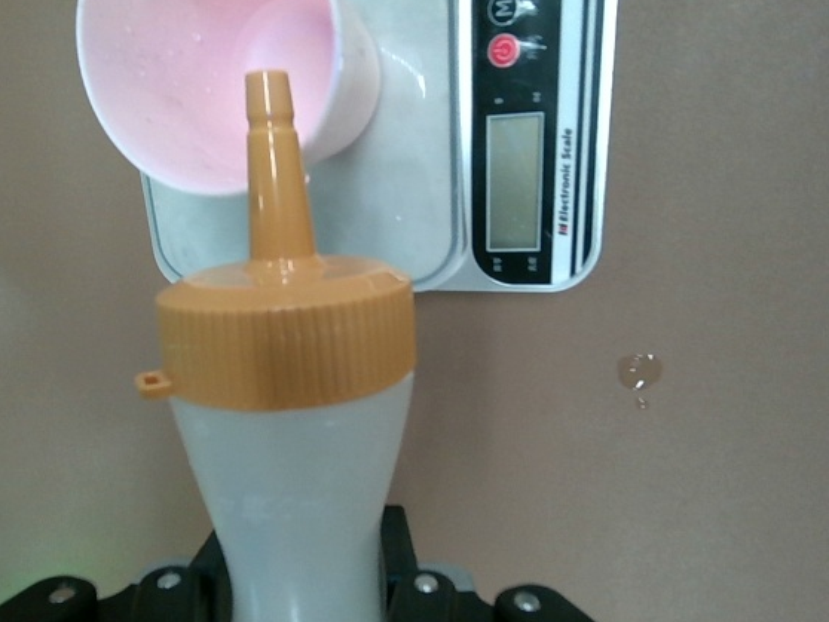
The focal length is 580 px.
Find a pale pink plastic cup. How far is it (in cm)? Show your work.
Location: (170, 39)
Edge pixels: (85, 81), (379, 81)
Apparent size = 379 - 85 = 294 px
True size: about 9.9 cm
Distance from the camera = focal length * true size / apparent size = 580 * 9.9 / 294 = 19.5 cm
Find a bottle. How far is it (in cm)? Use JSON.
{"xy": [285, 376], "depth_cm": 9.9}
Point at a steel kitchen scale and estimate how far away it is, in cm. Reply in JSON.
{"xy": [470, 183], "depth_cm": 23.4}
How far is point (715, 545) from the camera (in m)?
0.275
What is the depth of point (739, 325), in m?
0.242
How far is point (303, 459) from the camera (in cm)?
10.6
